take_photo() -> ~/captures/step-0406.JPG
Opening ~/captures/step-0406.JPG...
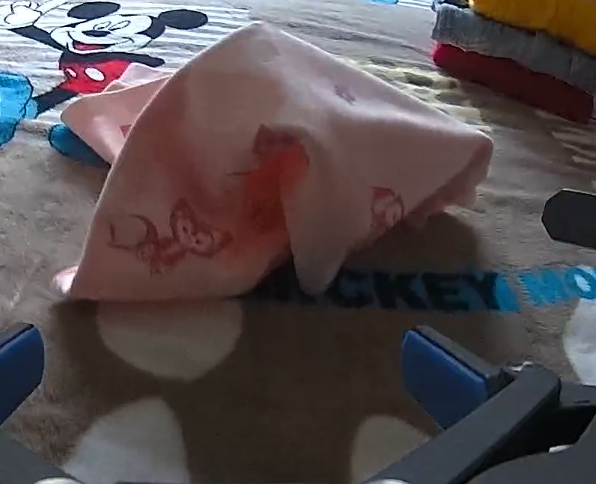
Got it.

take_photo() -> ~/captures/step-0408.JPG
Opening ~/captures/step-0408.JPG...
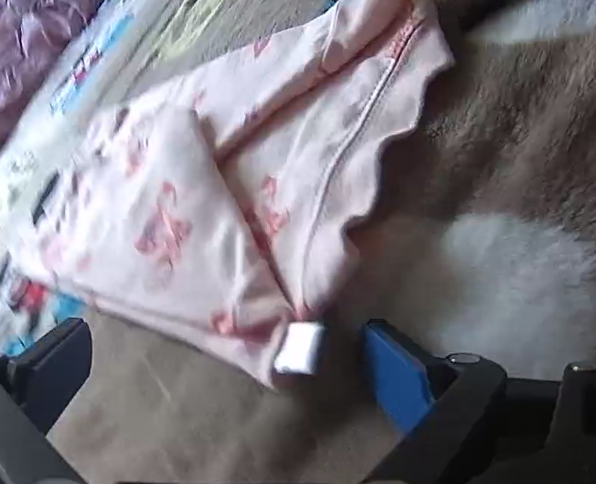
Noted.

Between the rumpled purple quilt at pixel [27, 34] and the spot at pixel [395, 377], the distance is one thousand five hundred eighty-two millimetres.
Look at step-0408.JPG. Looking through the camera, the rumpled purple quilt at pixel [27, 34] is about one thousand three hundred sixty-two millimetres away.
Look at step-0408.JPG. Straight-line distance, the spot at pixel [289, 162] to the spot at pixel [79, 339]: one hundred two millimetres.
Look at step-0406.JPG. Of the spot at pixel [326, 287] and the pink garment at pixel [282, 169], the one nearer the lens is the pink garment at pixel [282, 169].
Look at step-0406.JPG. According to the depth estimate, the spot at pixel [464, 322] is three hundred two millimetres from the camera.
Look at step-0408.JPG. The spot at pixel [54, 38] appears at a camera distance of one thousand three hundred thirty-nine millimetres.
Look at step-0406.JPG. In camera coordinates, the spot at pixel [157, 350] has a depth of two hundred forty-seven millimetres.
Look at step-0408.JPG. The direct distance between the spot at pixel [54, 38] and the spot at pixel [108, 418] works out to one thousand four hundred thirteen millimetres.
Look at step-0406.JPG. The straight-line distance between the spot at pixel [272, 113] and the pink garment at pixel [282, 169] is twenty-seven millimetres.
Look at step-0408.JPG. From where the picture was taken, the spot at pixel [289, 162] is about two hundred three millimetres away.
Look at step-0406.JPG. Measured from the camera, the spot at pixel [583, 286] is three hundred forty-four millimetres away.
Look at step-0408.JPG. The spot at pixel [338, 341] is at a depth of one hundred forty-nine millimetres.
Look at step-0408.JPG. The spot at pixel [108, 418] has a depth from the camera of two hundred four millimetres.
